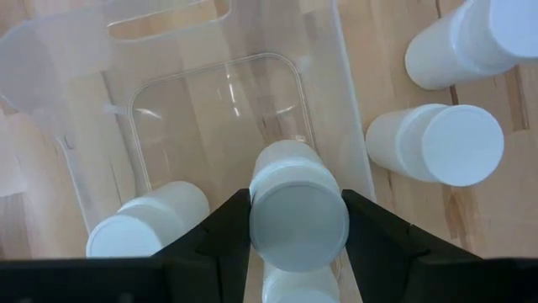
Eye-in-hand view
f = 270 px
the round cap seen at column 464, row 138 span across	34 millimeters
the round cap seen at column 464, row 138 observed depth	115 millimeters
